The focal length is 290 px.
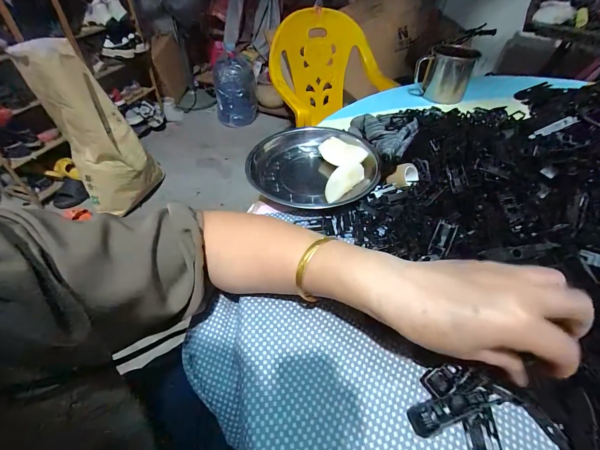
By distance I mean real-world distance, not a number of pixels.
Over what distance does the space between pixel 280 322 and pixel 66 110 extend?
140.0cm

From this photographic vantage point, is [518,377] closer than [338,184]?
Yes

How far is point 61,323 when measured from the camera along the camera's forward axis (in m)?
0.164

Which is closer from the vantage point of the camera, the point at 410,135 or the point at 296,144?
the point at 410,135

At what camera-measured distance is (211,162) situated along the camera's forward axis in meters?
1.921

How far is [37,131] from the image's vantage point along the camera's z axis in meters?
1.377

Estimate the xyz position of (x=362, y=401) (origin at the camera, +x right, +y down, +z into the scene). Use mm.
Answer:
(49, 140, 227)

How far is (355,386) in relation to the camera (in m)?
0.234

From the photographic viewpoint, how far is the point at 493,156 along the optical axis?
334 mm

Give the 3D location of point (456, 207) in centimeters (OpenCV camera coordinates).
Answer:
(18.2, -2.1, 33.3)

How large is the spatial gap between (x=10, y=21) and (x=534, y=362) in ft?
6.694

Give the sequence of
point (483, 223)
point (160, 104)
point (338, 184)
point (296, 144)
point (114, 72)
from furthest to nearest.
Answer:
point (160, 104), point (114, 72), point (296, 144), point (338, 184), point (483, 223)

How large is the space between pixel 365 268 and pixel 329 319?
88mm

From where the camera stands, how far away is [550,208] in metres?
0.312

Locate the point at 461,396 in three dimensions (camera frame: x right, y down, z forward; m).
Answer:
(0.126, 0.134, 0.223)

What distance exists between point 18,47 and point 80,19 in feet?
1.942

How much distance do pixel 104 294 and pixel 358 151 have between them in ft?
1.118

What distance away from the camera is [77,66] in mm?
1189

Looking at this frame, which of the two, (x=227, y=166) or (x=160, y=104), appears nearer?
(x=227, y=166)

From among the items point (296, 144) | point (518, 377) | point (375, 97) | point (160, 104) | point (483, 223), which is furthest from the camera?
point (160, 104)

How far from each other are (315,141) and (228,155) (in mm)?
1561

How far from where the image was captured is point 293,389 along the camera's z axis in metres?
0.231

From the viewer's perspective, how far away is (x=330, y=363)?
0.244 meters
